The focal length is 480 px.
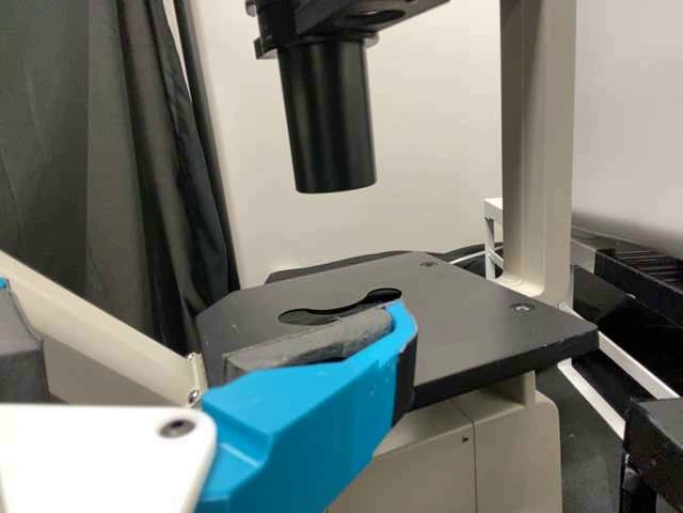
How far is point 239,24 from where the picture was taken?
3.368ft
